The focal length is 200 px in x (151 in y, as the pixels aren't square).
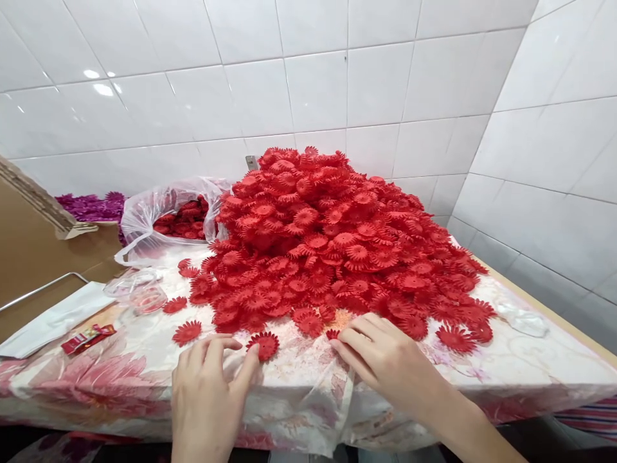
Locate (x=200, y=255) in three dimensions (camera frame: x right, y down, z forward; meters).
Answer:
(-0.276, 0.081, 0.516)

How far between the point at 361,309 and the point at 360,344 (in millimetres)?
115

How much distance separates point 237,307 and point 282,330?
0.263 ft

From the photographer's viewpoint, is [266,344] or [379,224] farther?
[379,224]

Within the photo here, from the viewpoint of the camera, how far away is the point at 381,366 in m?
0.178

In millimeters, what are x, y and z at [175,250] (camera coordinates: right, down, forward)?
(-354, 67, 536)

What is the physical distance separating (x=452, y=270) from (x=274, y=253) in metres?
0.333

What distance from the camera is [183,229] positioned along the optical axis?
0.568m

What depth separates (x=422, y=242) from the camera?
14.68 inches

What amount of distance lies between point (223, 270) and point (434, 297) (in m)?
0.367

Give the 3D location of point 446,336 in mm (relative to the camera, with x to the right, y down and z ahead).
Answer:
(174, 176, 261)

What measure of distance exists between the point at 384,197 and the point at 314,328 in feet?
1.276

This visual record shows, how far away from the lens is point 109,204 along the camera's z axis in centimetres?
58.5

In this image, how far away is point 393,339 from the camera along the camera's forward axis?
0.649ft

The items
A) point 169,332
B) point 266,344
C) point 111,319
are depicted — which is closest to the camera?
point 266,344

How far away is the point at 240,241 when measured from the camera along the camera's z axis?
0.438m

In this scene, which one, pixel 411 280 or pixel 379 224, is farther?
pixel 379 224

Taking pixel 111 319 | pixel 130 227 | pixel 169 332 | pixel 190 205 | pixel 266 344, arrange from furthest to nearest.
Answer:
pixel 190 205 → pixel 130 227 → pixel 111 319 → pixel 169 332 → pixel 266 344

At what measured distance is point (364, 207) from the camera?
0.382m

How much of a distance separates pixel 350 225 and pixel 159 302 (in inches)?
15.50

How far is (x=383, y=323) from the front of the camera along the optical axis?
0.224 metres

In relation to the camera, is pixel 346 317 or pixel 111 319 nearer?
pixel 346 317

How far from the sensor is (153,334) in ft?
0.982
